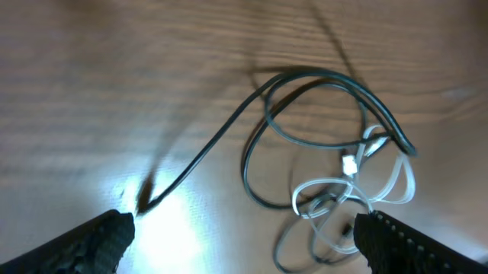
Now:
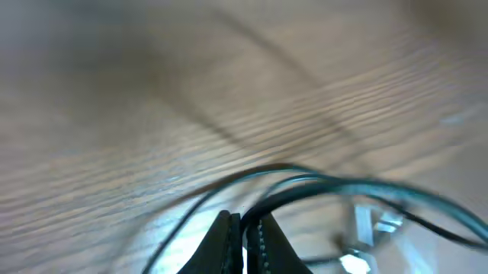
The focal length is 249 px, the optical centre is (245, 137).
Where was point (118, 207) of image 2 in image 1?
[213, 54]
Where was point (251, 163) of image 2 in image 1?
[316, 62]
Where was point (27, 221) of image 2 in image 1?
[142, 33]
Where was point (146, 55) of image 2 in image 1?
out of view
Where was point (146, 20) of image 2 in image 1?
out of view
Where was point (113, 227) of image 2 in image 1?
[204, 70]
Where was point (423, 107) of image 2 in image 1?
[437, 75]
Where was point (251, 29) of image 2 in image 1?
out of view
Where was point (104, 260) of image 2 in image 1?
[189, 95]
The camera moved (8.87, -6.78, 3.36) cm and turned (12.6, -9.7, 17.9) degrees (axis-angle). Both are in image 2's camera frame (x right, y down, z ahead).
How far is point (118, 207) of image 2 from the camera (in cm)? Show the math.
Same point in image 1: (213, 54)
Lens distortion: small
With the camera's turn undone = (213, 54) rotated by (-12.6, 9.7, -17.9) degrees = (241, 118)
Shift in x = 241 - 118 = 123 px
Pixels from centre = 241 - 245 = -4 px
Depth = (focal length * move right - pixels from centre * move ahead) / shift = (249 * 8.87 - (-4) * 3.36) / 123 = (2208.63 - (-13.44)) / 123 = 2222.07 / 123 = 18.1 cm
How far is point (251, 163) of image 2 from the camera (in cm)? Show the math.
Same point in image 1: (316, 62)
Lens distortion: small
With the camera's turn undone = (316, 62) rotated by (-12.6, 9.7, -17.9) degrees = (340, 91)
Shift in x = 340 - 251 = 89 px
Pixels from centre = 340 - 245 = 95 px
Depth = (focal length * move right - pixels from centre * move ahead) / shift = (249 * 8.87 - 95 * 3.36) / 89 = (2208.63 - 319.2) / 89 = 1889.43 / 89 = 21.2 cm
